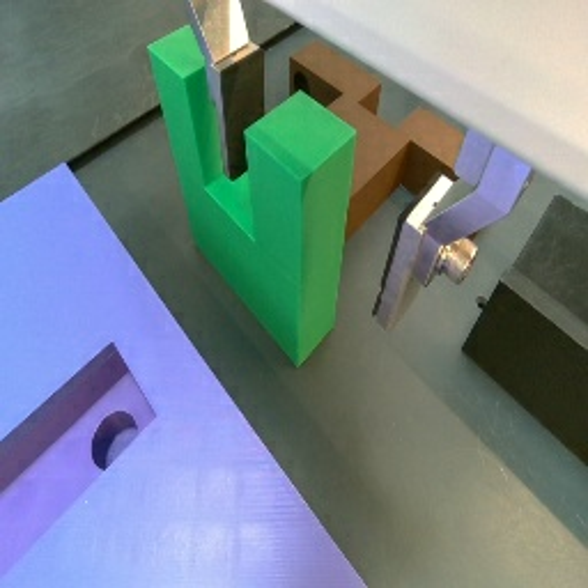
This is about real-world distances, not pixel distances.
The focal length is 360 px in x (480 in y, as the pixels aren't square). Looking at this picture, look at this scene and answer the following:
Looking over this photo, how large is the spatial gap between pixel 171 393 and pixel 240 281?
8.2 cm

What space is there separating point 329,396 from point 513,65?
6.03 inches

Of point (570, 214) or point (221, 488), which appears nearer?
point (221, 488)

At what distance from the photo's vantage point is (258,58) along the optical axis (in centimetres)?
15.0

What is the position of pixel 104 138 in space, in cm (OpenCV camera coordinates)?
(-14.6, -9.5, 28.6)

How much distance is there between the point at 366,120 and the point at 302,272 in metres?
0.14

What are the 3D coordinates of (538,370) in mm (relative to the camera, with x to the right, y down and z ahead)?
(121, 27, 171)

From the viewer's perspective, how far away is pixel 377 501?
0.17 m

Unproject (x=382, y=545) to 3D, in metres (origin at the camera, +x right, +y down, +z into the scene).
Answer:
(0.043, 0.084, 0.161)

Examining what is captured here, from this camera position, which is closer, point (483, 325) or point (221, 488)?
point (221, 488)

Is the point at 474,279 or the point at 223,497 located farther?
the point at 474,279

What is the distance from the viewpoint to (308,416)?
0.19 metres

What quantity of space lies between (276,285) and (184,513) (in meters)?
0.09

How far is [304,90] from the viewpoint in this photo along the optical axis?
30.9 cm

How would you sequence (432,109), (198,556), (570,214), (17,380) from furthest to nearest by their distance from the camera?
(432,109) → (570,214) → (17,380) → (198,556)

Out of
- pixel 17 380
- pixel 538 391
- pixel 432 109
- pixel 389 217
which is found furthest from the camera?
pixel 432 109

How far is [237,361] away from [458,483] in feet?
0.40

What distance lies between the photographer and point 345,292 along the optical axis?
0.736 feet

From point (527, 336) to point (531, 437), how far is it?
0.04 m

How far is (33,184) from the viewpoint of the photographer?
0.625 ft

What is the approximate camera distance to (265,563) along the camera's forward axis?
11.1 cm

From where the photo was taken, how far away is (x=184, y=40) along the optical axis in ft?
0.55

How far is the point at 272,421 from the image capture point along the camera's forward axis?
188 millimetres
